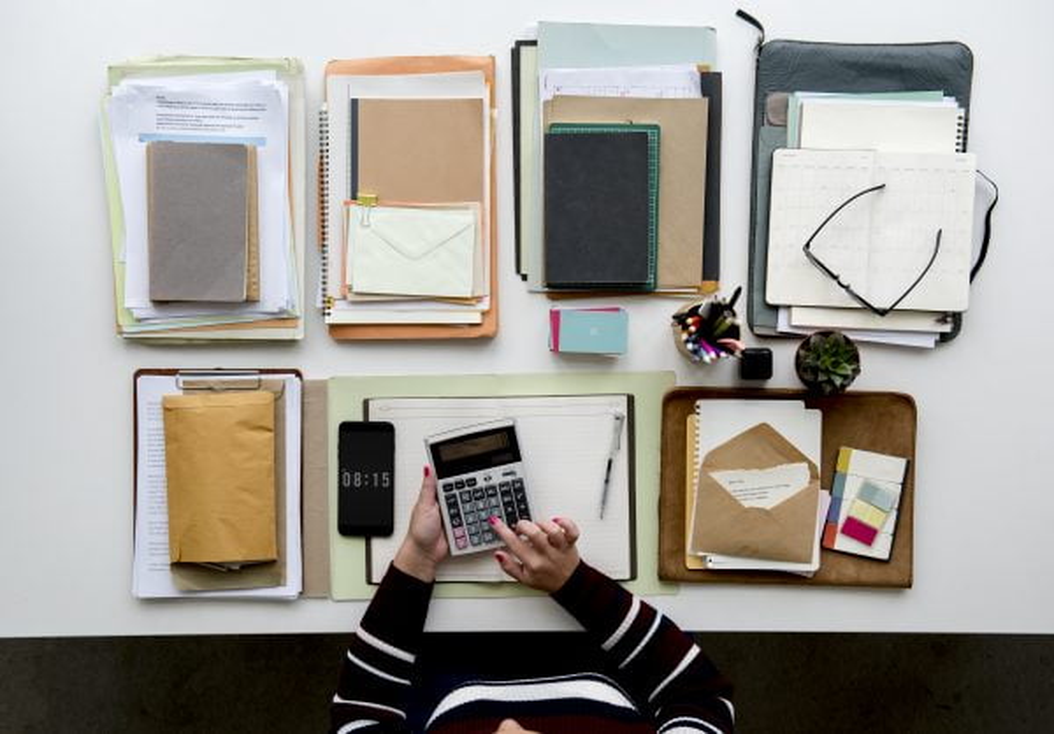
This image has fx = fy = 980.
Operator: camera to the lined notebook at [545, 462] distance pls
I need it in meters. Reply in plain English.
Robot: I'd estimate 1.23 m.
Operator: Looking at this photo, what's the depth of the brown envelope at [280, 497] (meters)? Reply in plain English.
Robot: About 1.23 m from the camera.
Operator: From the camera, how far is the green folder at [505, 387] (meters)? Reply in plain English.
Robot: I'd estimate 1.23 m.
Operator: What is the Euclidean distance between the brown kraft folder at [489, 215] and the green folder at [505, 387] (meters)? Reply in plain English.
Robot: That's roughly 0.22 m.
Operator: How far back from the lens is the spot at [431, 573] (meters)? Reply in plain English.
Robot: That's 1.21 m.
Operator: The spot at [819, 357] is how far from the lined notebook at [545, 462] (meters)? Reply in plain English.
Robot: The distance is about 0.36 m.
Operator: Is the brown kraft folder at [489, 215] less than 0.5 m away from where the picture was taken?
Robot: no
